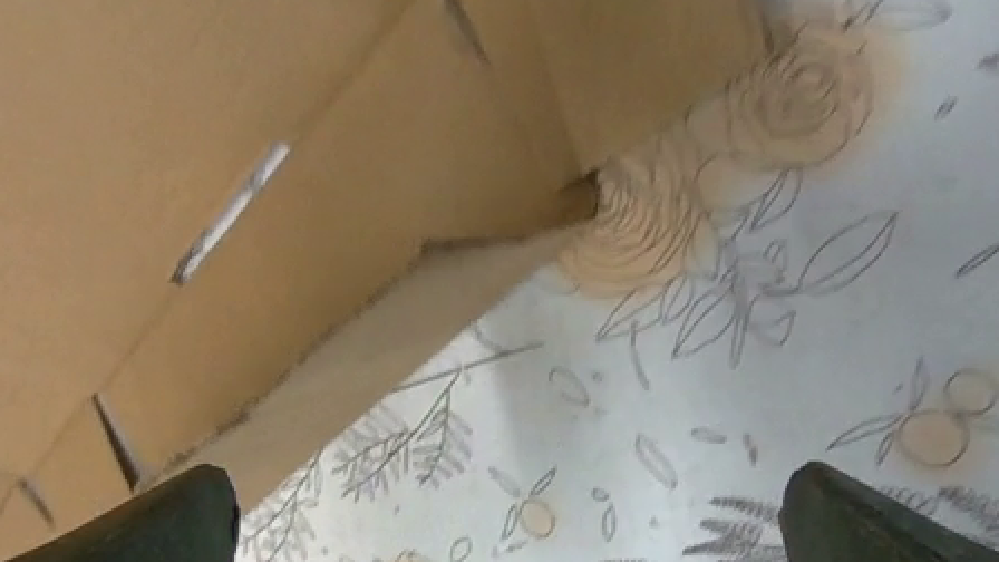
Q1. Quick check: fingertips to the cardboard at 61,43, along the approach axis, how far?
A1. 10.3 cm.

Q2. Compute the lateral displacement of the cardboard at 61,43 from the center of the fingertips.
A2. 9.6 cm to the left.

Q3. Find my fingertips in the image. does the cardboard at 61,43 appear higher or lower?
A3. Higher.

